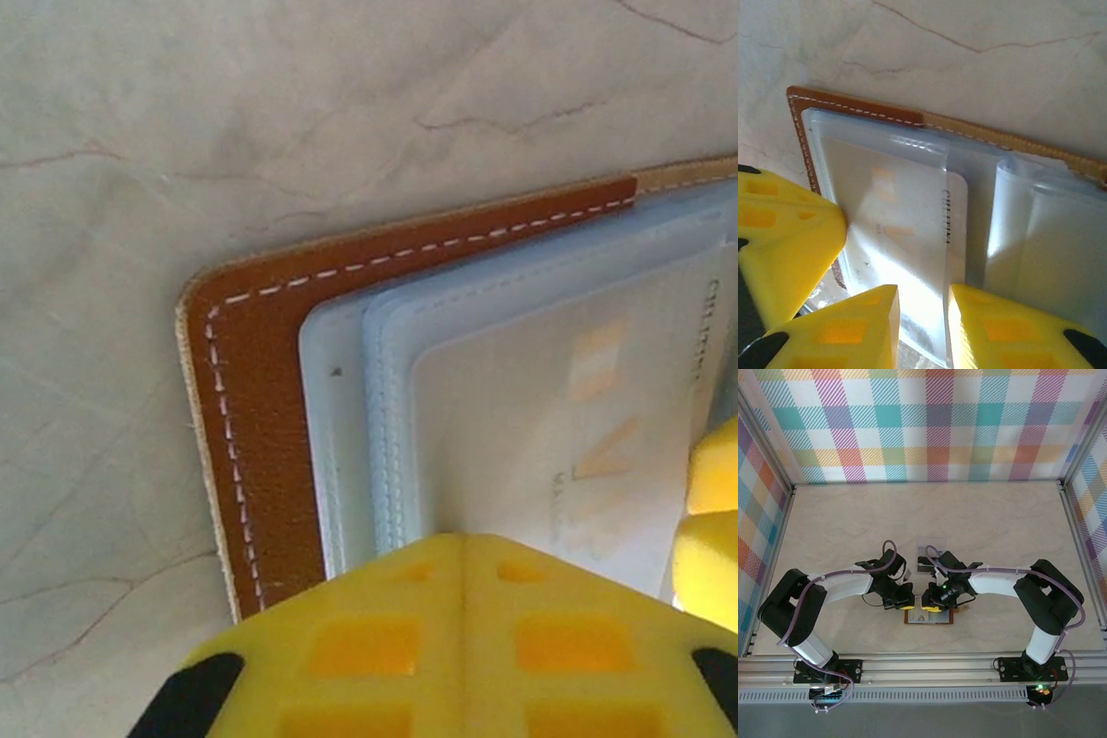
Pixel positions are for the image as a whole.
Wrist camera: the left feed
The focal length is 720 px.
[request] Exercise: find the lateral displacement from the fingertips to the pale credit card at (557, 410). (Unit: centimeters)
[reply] 1.2 centimeters to the right.
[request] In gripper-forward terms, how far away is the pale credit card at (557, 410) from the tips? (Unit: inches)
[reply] 0.4 inches.
